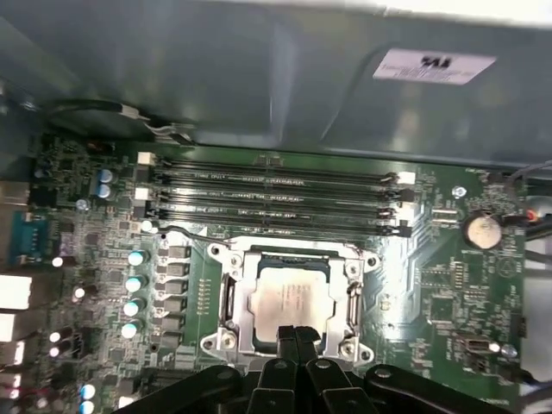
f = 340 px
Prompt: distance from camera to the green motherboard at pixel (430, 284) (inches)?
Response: The depth is 8.2 inches.

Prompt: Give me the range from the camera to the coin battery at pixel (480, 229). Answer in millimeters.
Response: 204 millimeters.

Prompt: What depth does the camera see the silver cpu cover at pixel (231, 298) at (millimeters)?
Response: It's about 200 millimeters away.

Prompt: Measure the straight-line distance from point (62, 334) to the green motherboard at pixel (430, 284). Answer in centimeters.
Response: Roughly 21.7 centimeters in a straight line.

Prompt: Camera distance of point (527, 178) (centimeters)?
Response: Around 22.8 centimeters.

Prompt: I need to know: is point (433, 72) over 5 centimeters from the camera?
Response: Yes.

